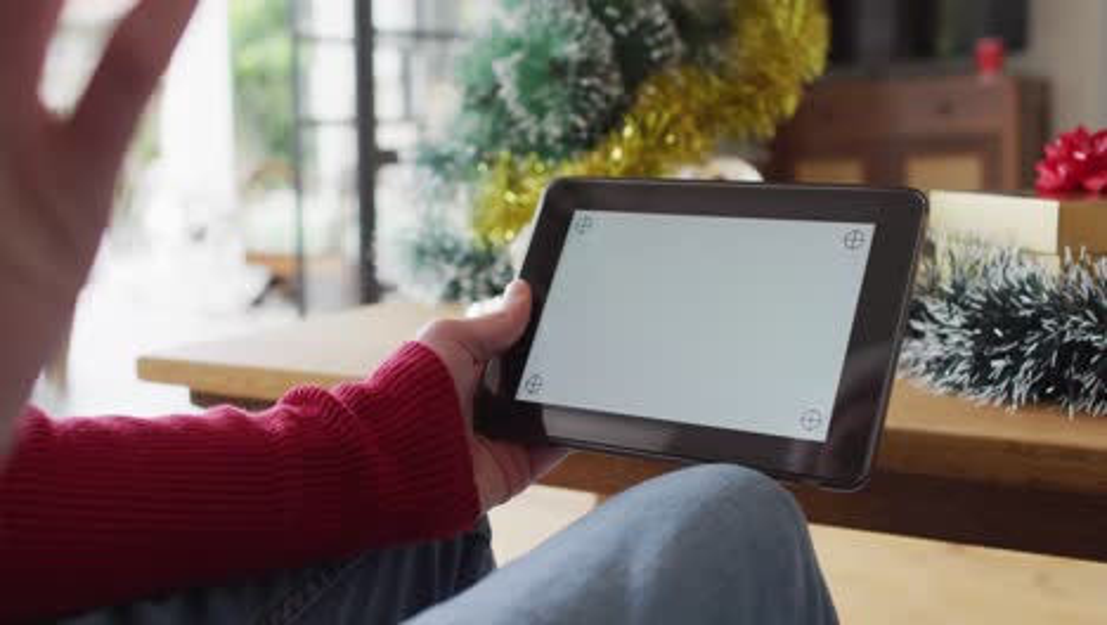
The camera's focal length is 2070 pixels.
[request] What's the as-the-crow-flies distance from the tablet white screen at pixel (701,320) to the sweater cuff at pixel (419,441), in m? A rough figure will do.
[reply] 0.14
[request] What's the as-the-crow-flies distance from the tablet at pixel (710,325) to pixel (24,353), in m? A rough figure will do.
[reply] 0.40
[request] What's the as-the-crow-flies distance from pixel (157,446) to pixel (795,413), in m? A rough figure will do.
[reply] 0.28
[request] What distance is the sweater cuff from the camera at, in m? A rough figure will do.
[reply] 0.94
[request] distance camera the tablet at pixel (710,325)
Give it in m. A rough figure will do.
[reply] 0.91
